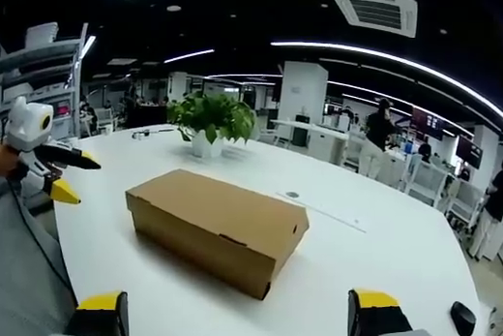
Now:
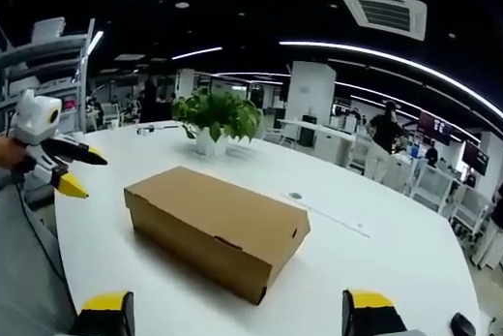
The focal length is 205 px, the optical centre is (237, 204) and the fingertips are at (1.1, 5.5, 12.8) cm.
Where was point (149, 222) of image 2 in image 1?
[153, 224]
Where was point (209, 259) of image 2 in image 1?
[214, 258]
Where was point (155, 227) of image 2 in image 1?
[157, 228]
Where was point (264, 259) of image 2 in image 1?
[268, 254]
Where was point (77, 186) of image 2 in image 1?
[70, 191]
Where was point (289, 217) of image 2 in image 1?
[289, 214]
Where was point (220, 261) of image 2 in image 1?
[224, 259]
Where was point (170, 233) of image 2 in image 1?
[173, 234]
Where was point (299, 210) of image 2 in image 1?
[298, 208]
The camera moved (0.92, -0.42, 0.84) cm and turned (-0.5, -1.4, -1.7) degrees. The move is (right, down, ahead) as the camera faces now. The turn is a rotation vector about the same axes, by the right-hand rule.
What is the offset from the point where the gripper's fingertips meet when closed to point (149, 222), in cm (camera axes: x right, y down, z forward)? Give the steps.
In image 1: (153, 224)
Lens distortion: small
With the camera's turn undone = (153, 224) rotated by (0.5, 1.4, 1.7) degrees = (158, 220)
Parallax in x = 158 - 149 = 9 px, too small to triangulate
Depth by eye ≈ 33.4 cm
Right of the camera ≈ -15.4 cm
Down from the camera ≈ 3.1 cm
Offset = (right, down, depth) - fingertips = (-15.4, 3.1, 33.4) - (1.1, 5.5, 12.8) = (-16.5, -2.4, 20.6) cm
Is that point where the fingertips would close? no
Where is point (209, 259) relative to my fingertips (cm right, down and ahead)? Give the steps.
In image 1: (214, 258)
Lens distortion: small
With the camera's turn undone = (214, 258) rotated by (0.5, 1.4, 1.7) degrees = (218, 255)
Parallax in x = 218 - 209 = 9 px, too small to triangulate
Depth by eye ≈ 27.9 cm
Right of the camera ≈ -3.9 cm
Down from the camera ≈ 7.8 cm
Offset = (right, down, depth) - fingertips = (-3.9, 7.8, 27.9) - (1.1, 5.5, 12.8) = (-5.0, 2.3, 15.1) cm
Is that point where the fingertips would close? no
